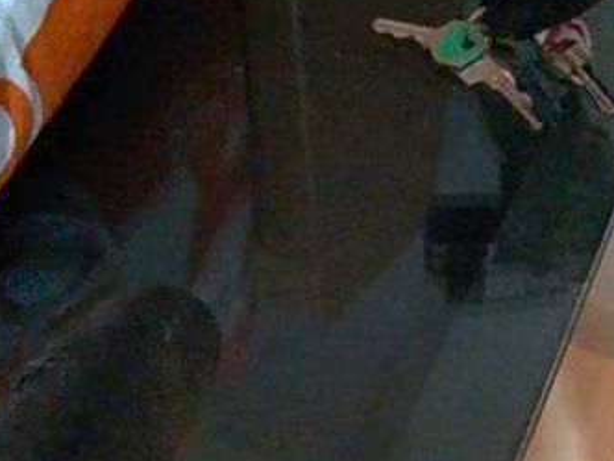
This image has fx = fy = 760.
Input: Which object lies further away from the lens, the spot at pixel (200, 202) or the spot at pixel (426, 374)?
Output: The spot at pixel (200, 202) is further.
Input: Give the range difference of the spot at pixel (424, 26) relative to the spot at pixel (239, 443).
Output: 0.093 m more distance.
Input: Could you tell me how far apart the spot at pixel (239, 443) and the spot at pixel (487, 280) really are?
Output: Somewhere around 0.104 m.
